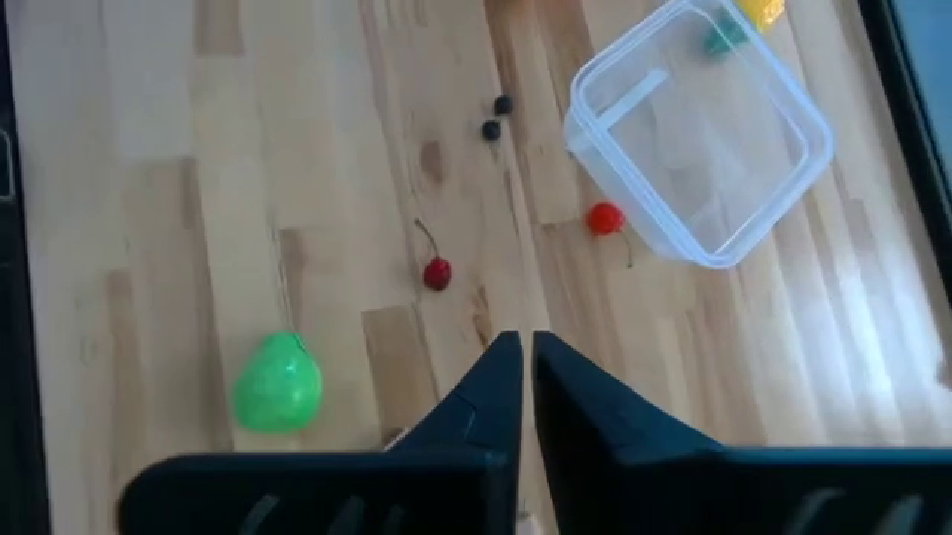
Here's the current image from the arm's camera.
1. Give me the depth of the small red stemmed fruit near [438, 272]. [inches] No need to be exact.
13 inches
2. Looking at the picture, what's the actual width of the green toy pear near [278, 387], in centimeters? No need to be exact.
5 centimeters
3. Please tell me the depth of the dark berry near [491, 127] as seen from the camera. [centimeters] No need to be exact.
37 centimeters
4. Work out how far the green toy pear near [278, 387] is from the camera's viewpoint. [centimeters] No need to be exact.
26 centimeters
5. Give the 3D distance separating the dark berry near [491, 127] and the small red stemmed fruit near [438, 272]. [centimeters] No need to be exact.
12 centimeters
